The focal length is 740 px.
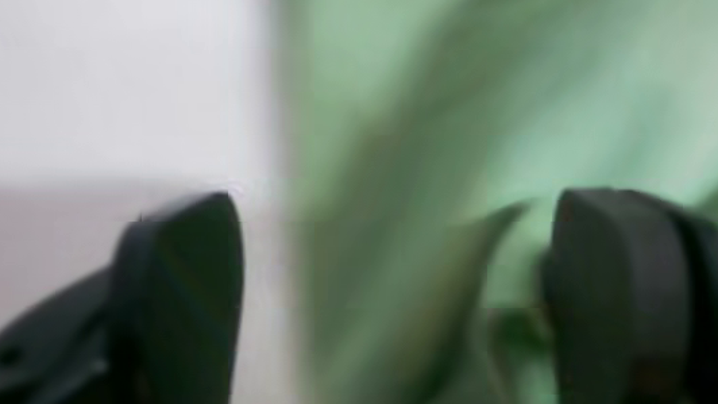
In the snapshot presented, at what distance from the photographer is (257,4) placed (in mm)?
159

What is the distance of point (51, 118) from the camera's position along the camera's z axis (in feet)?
0.515

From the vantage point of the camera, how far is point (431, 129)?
151 millimetres

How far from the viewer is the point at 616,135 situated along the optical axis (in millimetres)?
146

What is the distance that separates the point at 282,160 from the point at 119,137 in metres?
0.034

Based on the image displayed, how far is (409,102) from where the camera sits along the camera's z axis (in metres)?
0.153

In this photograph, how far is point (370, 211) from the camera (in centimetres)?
15.3

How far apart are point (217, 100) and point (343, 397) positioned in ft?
0.223

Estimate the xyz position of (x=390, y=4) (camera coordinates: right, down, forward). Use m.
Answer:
(0.007, -0.039, 0.154)

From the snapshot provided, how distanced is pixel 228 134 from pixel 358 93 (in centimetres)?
2.9

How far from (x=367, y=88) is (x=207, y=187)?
0.130ft

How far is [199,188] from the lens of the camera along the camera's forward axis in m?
0.159

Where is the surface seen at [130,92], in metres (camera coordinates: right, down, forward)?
(-0.046, -0.022, 0.158)

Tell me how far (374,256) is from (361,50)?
0.042m

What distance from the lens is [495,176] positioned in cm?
14.5

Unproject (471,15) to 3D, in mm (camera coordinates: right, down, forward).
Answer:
(23, -37, 153)

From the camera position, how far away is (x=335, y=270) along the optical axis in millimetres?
154
